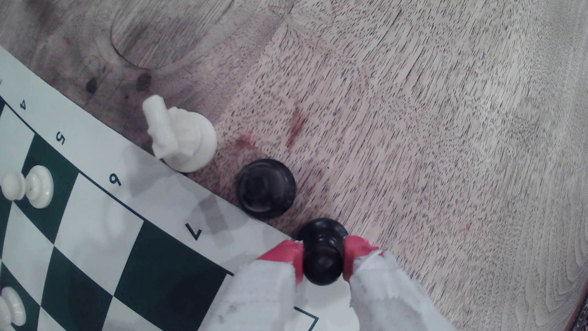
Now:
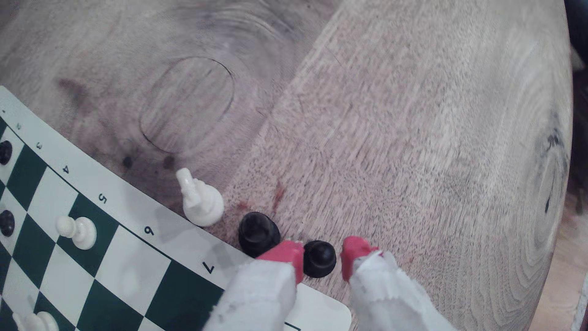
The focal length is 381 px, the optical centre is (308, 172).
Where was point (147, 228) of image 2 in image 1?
[112, 176]
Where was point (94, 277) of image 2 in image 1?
[53, 243]
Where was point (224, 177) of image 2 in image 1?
[219, 101]
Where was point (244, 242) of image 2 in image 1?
[244, 207]
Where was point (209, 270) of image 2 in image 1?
[195, 235]
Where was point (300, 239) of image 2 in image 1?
[323, 193]
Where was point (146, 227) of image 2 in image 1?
[112, 175]
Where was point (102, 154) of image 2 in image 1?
[62, 80]
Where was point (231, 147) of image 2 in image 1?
[231, 58]
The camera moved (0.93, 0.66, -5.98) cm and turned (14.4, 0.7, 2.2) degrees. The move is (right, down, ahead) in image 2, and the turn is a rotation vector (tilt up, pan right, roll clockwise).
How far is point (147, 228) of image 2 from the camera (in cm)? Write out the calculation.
In image 1: (112, 176)
Lens distortion: too large to triangulate
Estimated depth ~ 18.3 cm
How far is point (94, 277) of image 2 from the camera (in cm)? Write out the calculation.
In image 1: (53, 243)
Lens distortion: too large to triangulate
Estimated depth ~ 17.1 cm
